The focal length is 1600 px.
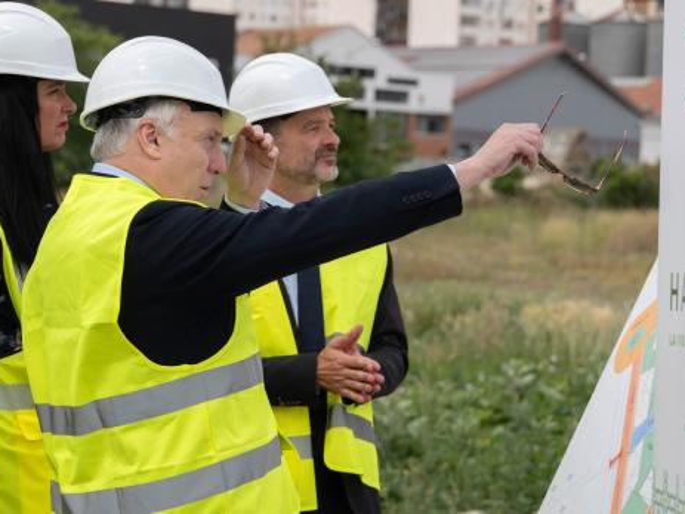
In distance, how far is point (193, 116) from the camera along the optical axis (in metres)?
3.76

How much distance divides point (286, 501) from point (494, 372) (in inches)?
340

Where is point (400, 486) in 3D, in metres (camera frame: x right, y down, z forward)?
(0.31, 1.23, 8.59)

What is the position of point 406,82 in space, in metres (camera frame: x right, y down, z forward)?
(3.13, -8.59, 78.76)

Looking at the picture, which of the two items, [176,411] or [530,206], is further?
[530,206]

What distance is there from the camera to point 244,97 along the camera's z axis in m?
4.94

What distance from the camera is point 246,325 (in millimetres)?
3680

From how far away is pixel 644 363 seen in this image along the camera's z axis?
507 cm

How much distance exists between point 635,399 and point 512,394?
595 centimetres

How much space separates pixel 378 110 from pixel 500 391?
67.0 m

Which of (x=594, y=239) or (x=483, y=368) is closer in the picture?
(x=483, y=368)

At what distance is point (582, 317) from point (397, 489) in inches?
347

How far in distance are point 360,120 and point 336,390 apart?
42.4m

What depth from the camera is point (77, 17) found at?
48730mm

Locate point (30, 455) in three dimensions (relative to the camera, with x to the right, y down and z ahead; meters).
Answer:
(-0.84, 0.54, 4.31)

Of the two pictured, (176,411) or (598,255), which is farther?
(598,255)

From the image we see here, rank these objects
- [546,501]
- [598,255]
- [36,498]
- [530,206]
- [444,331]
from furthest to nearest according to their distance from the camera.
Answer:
[530,206]
[598,255]
[444,331]
[546,501]
[36,498]

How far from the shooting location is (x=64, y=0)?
62585mm

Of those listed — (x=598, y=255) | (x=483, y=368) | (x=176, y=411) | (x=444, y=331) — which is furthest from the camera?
(x=598, y=255)

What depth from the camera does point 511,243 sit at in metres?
41.6

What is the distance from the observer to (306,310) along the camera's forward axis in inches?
187

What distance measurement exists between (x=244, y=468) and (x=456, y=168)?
841 millimetres

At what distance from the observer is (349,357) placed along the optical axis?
14.7 feet
